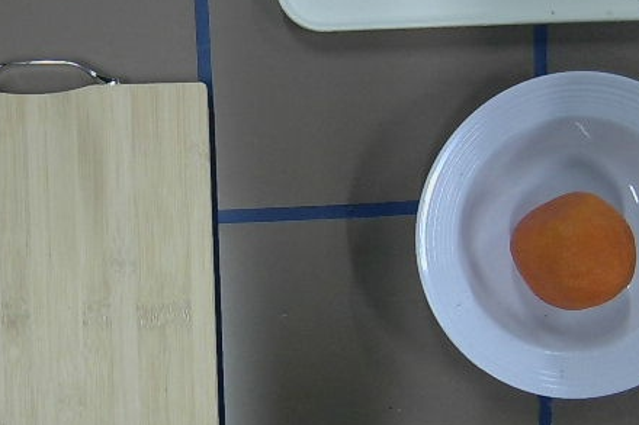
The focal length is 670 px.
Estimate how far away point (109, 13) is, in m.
0.475
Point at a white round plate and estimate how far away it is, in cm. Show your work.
Pixel: (601, 134)
Edge pixels: (562, 73), (562, 396)
Size in pixels = 396 - 73 = 323 px
Real size ~ 22.2 cm
Depth = focal length * real size / size in pixels = 670 * 22.2 / 323 = 46.0 cm
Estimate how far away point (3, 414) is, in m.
0.474
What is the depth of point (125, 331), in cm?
47.2
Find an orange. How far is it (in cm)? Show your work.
Pixel: (572, 245)
Edge pixels: (550, 201), (602, 304)
Size in pixels = sqrt((602 - 550)**2 + (304 - 201)**2) = 115 px
Real size ~ 7.3 cm
Depth = focal length * real size / size in pixels = 670 * 7.3 / 115 = 42.5 cm
